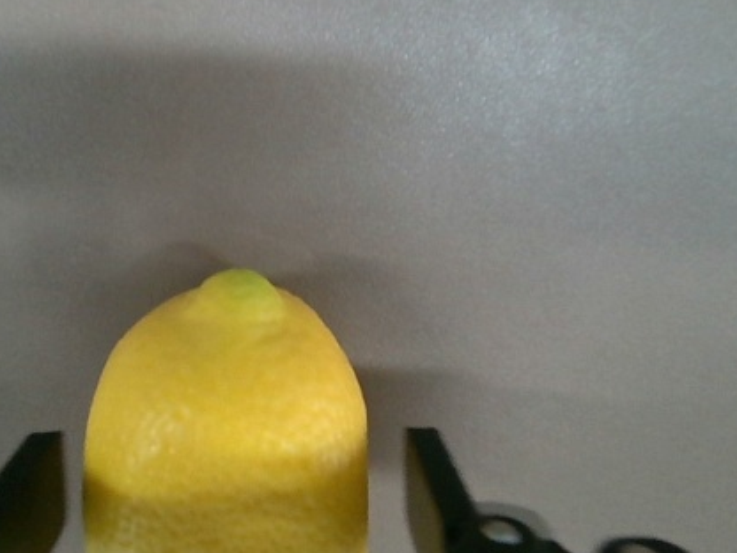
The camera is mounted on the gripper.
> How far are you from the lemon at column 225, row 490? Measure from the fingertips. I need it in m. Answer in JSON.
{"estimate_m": 0.046}
